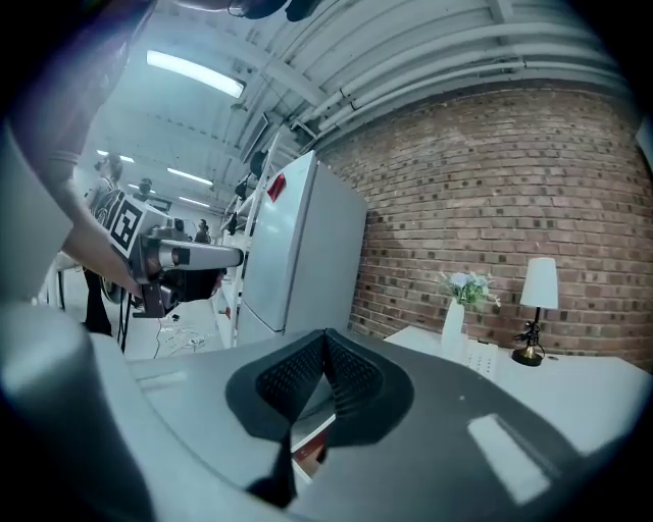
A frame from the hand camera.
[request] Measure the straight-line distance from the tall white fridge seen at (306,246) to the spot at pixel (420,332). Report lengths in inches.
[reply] Approx. 27.6 in.
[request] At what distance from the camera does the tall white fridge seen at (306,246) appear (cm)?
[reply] Approx. 67.8 cm.
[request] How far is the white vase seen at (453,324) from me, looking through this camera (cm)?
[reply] Approx. 47.9 cm.
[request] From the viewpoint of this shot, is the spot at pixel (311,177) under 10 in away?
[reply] No.
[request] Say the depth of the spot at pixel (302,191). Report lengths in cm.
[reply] Approx. 64.0 cm.
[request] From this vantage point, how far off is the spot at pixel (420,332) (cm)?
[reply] Approx. 65.2 cm.
